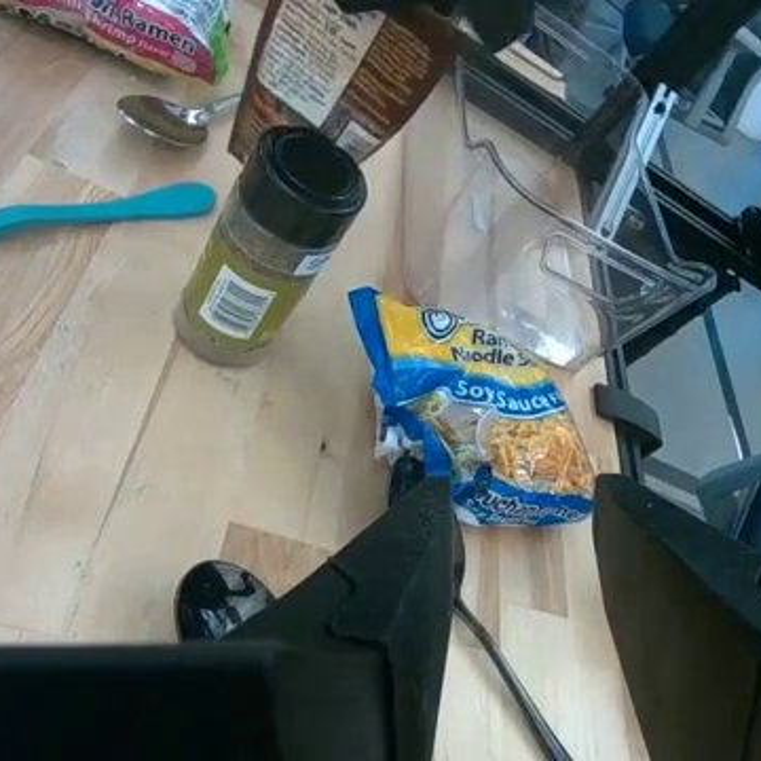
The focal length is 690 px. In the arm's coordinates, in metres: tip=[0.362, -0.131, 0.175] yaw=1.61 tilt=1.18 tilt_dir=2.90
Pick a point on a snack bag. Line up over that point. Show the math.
Snack bag: at (470, 398)
Where the gripper would land: below the picture
Offset right in the picture ≈ 0.074 m
Offset up in the picture ≈ 0.161 m
Picture right, in the arm's axes = (cos(yaw), sin(yaw)) = (cos(1.61), sin(1.61)) = (-0.039, 0.999)
Picture up, in the arm's axes = (-sin(yaw), cos(yaw)) = (-0.999, -0.039)
Move = offset right * picture right + offset up * picture up = 0.074 * (-0.039, 0.999) + 0.161 * (-0.999, -0.039) = (-0.164, 0.068) m
Goal = tip + move = (0.362, -0.131) + (-0.164, 0.068) = (0.198, -0.063) m
Length of the move = sqrt((-0.164)^2 + 0.068^2) = 0.178 m
Lined up before the move (within 0.02 m)? 0.178 >= 0.02, so no
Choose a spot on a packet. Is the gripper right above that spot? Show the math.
Packet: at (168, 32)
Where the gripper would land: below the picture
Offset right in the picture ≈ -0.120 m
Offset up in the picture ≈ 0.324 m
Picture right, in the arm's axes = (cos(yaw), sin(yaw)) = (cos(1.61), sin(1.61)) = (-0.039, 0.999)
Picture up, in the arm's axes = (-sin(yaw), cos(yaw)) = (-0.999, -0.039)
Move = offset right * picture right + offset up * picture up = -0.120 * (-0.039, 0.999) + 0.324 * (-0.999, -0.039) = (-0.319, -0.133) m
Goal = tip + move = (0.362, -0.131) + (-0.319, -0.133) = (0.043, -0.264) m
Length of the move = sqrt((-0.319)^2 + (-0.133)^2) = 0.346 m
Lined up (within 0.02 m)? 0.346 >= 0.02, so no
